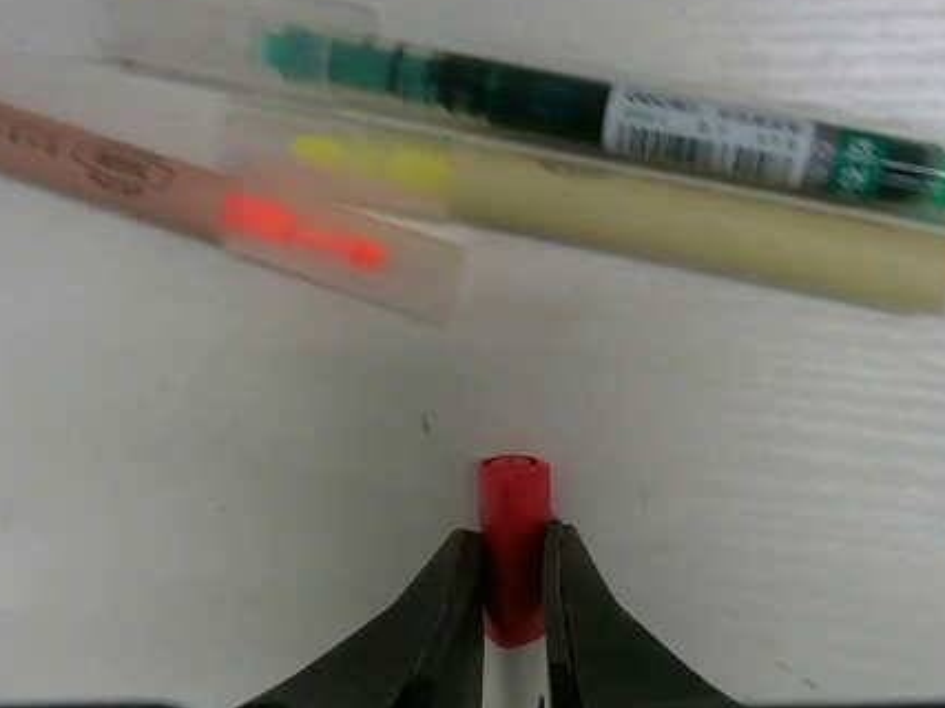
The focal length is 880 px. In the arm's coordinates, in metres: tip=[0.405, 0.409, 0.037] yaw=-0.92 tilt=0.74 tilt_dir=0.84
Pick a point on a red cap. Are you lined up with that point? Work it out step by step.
Red cap: pixel (512, 496)
Going straight down, the gripper lands at: (517, 546)
Gap right in the image: about 0.001 m
Gap up in the image: about 0.009 m
Image right, in the arm's axes = (cos(yaw), sin(yaw)) = (cos(-0.92), sin(-0.92)) = (0.606, -0.796)
Image up, in the arm's axes = (-sin(yaw), cos(yaw)) = (0.796, 0.606)
Move = gap right * image right + gap up * image up = 0.001 * (0.606, -0.796) + 0.009 * (0.796, 0.606) = (0.008, 0.005) m
Goal = tip + move = (0.405, 0.409) + (0.008, 0.005) = (0.413, 0.414) m
Distance to move = sqrt(0.008^2 + 0.005^2) = 0.009 m
Lined up (within 0.02 m)? 0.009 < 0.02, so yes
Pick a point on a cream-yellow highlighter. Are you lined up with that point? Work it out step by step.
Cream-yellow highlighter: pixel (722, 240)
Going straight down, the gripper lands at: (517, 546)
Gap right in the image: about 0.034 m
Gap up in the image: about 0.050 m
Image right, in the arm's axes = (cos(yaw), sin(yaw)) = (cos(-0.92), sin(-0.92)) = (0.606, -0.796)
Image up, in the arm's axes = (-sin(yaw), cos(yaw)) = (0.796, 0.606)
Move = gap right * image right + gap up * image up = 0.034 * (0.606, -0.796) + 0.050 * (0.796, 0.606) = (0.060, 0.003) m
Goal = tip + move = (0.405, 0.409) + (0.060, 0.003) = (0.465, 0.412) m
Distance to move = sqrt(0.060^2 + 0.003^2) = 0.060 m
Lined up (within 0.02 m)? 0.060 >= 0.02, so no
